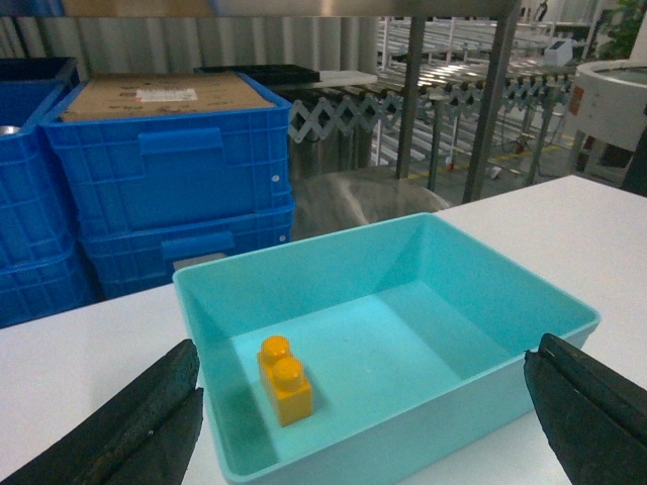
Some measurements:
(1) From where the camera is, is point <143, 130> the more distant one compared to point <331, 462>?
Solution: yes
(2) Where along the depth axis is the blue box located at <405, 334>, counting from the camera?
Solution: approximately 47.9 centimetres
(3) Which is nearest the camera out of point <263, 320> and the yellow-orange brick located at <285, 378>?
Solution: the yellow-orange brick located at <285, 378>
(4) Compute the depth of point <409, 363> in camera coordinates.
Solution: approximately 44.1 centimetres
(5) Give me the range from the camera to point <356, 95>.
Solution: approximately 172.0 centimetres
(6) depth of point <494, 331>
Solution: approximately 46.3 centimetres
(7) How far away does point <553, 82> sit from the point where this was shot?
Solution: approximately 227.3 centimetres
